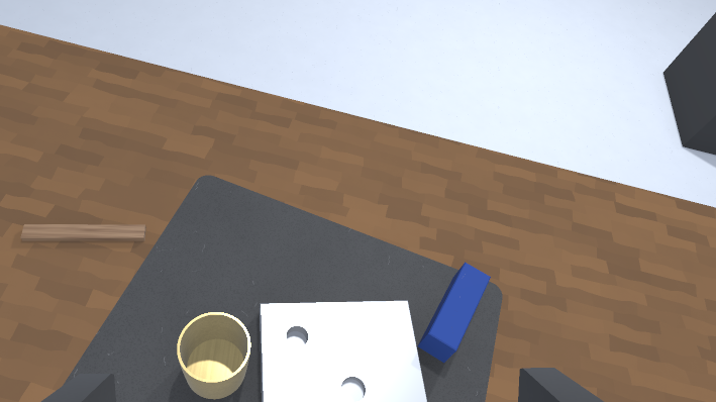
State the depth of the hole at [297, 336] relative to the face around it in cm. 1.1
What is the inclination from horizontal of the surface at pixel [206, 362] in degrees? 0
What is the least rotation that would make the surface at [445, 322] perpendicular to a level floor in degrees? 90
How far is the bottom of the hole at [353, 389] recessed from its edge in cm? 0.6
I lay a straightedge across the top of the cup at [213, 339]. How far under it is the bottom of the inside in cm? 4.1
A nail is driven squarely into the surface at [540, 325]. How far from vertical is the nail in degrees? 0
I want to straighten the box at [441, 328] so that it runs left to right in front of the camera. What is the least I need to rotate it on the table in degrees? 61
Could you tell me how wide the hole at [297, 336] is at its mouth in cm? 1.6
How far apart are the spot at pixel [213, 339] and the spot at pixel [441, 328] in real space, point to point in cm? 16.6
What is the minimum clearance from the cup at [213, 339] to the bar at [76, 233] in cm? 9.9
